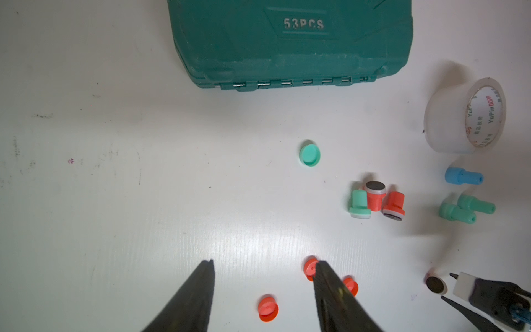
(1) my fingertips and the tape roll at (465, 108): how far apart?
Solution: 33 centimetres.
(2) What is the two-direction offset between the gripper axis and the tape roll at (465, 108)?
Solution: 27 centimetres right, then 4 centimetres up.
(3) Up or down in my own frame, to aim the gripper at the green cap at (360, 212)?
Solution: Down.
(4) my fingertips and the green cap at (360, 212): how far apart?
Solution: 20 centimetres.
